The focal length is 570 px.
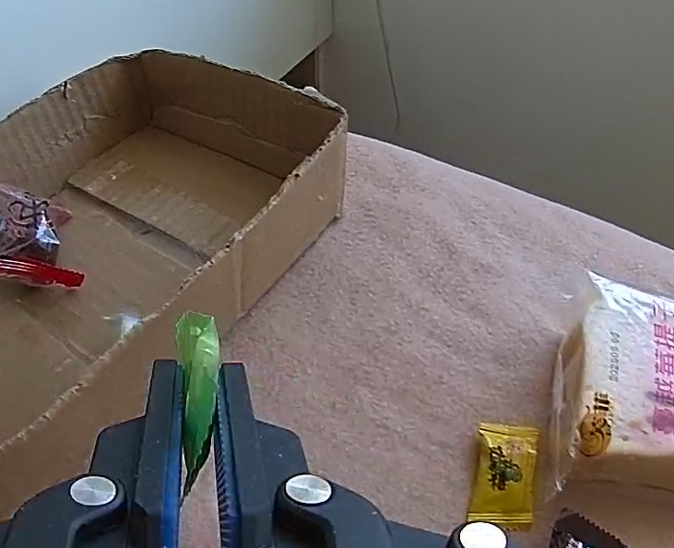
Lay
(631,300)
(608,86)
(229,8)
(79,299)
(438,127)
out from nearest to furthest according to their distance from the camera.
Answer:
(631,300), (79,299), (229,8), (608,86), (438,127)

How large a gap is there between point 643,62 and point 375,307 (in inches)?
20.51

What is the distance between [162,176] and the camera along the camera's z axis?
0.33 m

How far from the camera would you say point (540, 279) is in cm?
29.7

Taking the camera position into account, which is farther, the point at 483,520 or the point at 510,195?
the point at 510,195

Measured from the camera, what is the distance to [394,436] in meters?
0.24

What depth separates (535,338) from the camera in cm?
27.3

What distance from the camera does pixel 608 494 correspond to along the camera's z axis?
21.8 cm

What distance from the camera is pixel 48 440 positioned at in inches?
6.62

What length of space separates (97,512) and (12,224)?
0.754 feet

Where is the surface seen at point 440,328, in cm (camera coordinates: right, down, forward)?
(5.1, 2.7, 27.4)

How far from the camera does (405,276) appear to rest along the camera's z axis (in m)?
0.29

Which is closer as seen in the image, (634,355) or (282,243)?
(634,355)

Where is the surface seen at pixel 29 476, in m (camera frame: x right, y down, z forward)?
(-0.104, 0.075, 0.170)

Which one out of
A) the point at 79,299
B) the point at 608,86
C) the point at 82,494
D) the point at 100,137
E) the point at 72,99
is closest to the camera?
the point at 82,494

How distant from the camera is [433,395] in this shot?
25.0 centimetres

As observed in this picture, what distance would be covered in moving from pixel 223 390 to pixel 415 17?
0.67 metres

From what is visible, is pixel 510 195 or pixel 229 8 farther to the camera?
pixel 229 8

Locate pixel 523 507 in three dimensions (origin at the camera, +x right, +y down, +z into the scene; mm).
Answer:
(81, 94, 212)

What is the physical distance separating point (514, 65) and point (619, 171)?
0.19 m

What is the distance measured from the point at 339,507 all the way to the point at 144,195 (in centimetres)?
27.7

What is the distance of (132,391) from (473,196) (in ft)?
0.75

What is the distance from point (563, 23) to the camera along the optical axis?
0.59 metres
